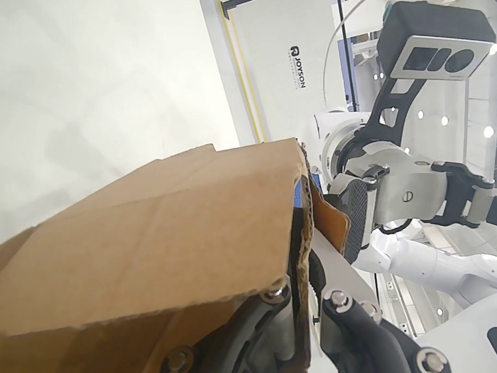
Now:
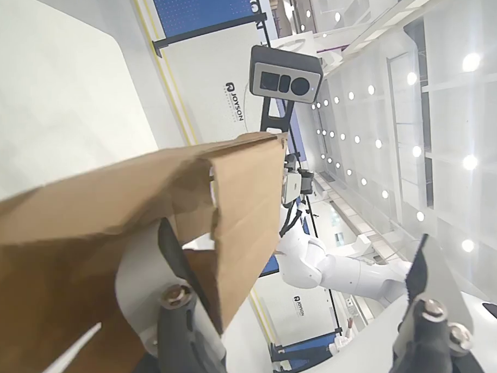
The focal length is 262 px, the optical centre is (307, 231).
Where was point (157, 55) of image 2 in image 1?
[225, 17]
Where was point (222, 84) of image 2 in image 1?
[287, 48]
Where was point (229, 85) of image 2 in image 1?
[293, 49]
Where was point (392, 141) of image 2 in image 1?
[461, 118]
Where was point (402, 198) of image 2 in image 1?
hidden
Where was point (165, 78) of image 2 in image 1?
[229, 42]
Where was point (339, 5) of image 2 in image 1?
out of view
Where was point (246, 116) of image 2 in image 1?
[308, 83]
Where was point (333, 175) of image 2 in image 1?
hidden
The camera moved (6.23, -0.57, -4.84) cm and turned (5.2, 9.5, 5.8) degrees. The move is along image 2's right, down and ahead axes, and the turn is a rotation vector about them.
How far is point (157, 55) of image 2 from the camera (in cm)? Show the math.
Match in image 1: (225, 17)
Lens distortion: too large to triangulate
Depth ≈ 258.3 cm
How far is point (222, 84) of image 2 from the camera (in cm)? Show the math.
Match in image 1: (287, 48)
Lens distortion: too large to triangulate
Depth ≈ 276.4 cm
